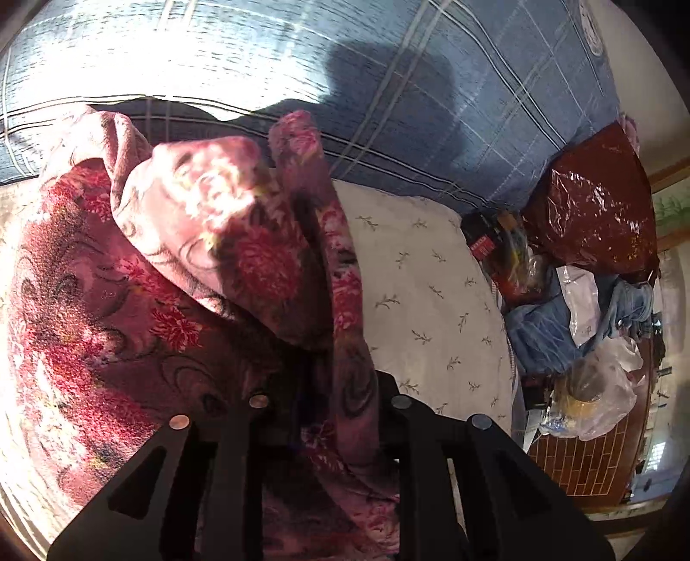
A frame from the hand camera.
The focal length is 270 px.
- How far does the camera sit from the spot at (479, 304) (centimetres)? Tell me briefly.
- The depth of the spot at (479, 304) is 29.7 centimetres.
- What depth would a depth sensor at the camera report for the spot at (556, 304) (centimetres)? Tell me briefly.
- The camera sees the spot at (556, 304) at a depth of 31.4 centimetres.
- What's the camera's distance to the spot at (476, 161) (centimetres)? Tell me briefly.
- Measured from the camera, the spot at (476, 161) is 26.3 centimetres away.
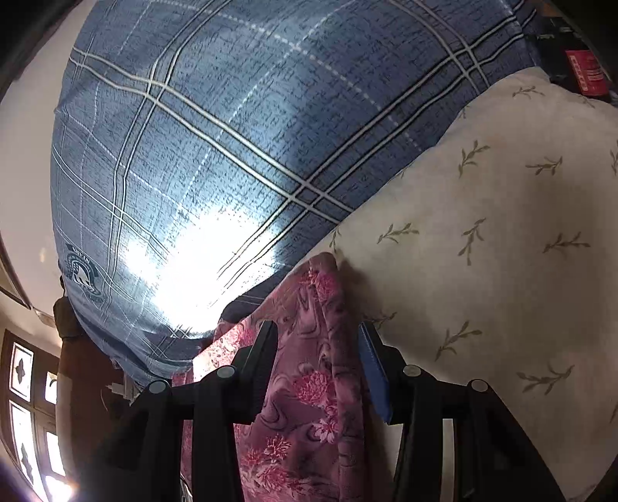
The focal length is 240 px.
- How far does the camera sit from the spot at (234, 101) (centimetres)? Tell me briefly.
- The depth of the spot at (234, 101) is 12.3 centimetres.
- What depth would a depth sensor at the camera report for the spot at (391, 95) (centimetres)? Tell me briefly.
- The camera sees the spot at (391, 95) at a depth of 11.3 centimetres.
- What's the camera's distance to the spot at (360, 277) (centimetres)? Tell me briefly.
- Measured from the camera, the spot at (360, 277) is 15.3 centimetres away.
